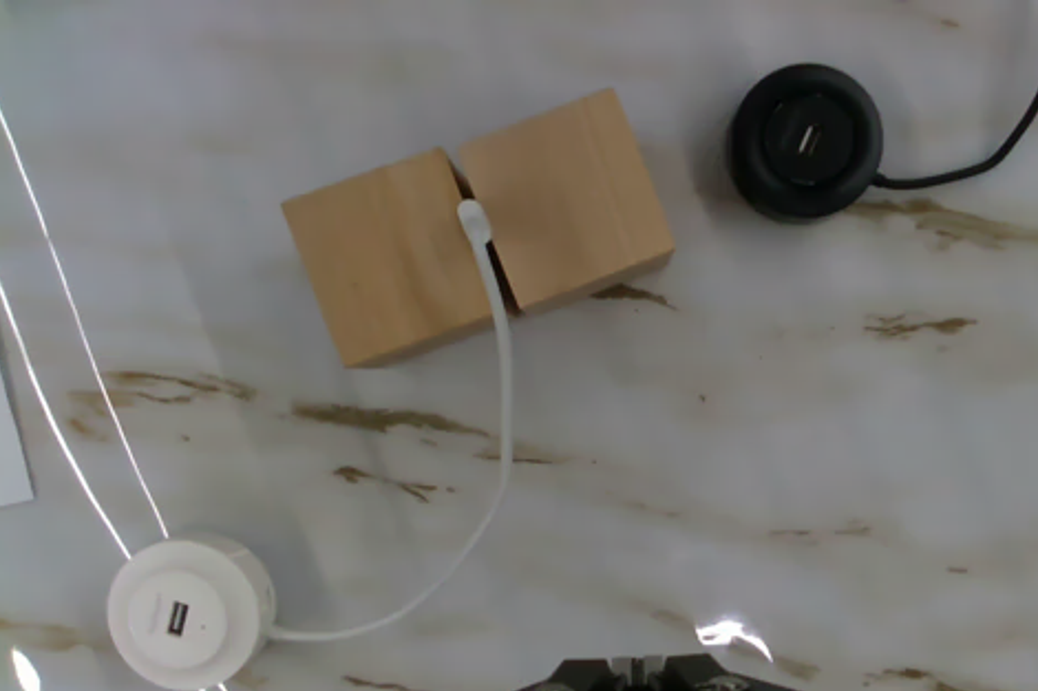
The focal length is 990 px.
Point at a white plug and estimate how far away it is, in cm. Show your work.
Position in the image: (191, 608)
Edges: (168, 542), (215, 682)
Span in pixels = sqrt((215 - 168)^2 + (682 - 542)^2) = 148 px
Real span ≈ 5.7 cm
Distance = focal length * real span / span in pixels = 990 * 5.7 / 148 = 38.1 cm
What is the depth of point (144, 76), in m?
0.40
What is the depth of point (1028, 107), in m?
0.41
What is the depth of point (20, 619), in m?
0.40
